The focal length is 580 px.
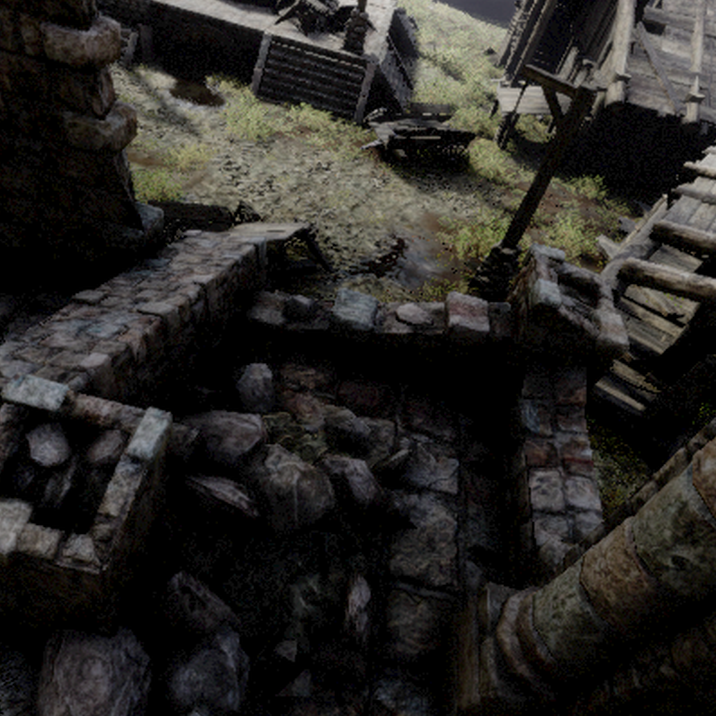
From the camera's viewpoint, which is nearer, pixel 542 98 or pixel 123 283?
pixel 123 283

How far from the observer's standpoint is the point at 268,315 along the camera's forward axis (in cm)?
874

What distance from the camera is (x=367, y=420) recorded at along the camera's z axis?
8108mm

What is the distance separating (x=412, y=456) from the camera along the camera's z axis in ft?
25.7

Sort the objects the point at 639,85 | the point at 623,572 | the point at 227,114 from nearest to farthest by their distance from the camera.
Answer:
the point at 623,572
the point at 227,114
the point at 639,85

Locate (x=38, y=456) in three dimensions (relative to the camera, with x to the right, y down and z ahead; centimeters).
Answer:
(-255, 79, 437)

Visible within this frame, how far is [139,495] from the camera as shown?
174 inches

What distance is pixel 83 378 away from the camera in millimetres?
5447

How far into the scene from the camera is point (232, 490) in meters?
5.99

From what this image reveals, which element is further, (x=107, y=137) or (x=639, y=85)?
(x=639, y=85)

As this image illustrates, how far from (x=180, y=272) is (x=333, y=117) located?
14.3 meters

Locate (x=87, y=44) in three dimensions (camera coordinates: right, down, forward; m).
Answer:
(-3.01, -3.44, 6.35)

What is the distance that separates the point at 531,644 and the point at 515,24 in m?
29.5

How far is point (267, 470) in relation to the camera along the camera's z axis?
20.6 ft

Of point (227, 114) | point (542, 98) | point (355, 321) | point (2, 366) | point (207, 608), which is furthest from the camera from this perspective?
point (542, 98)

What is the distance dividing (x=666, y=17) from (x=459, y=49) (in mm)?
10959

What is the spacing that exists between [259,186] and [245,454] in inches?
431

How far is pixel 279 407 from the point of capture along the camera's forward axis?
7877 mm

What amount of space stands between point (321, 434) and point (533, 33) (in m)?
22.4

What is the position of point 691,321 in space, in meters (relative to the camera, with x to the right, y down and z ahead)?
(8.02, -0.82, 14.66)

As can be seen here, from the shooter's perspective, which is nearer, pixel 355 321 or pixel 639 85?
pixel 355 321

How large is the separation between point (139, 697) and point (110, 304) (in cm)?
433

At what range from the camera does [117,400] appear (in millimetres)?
6001
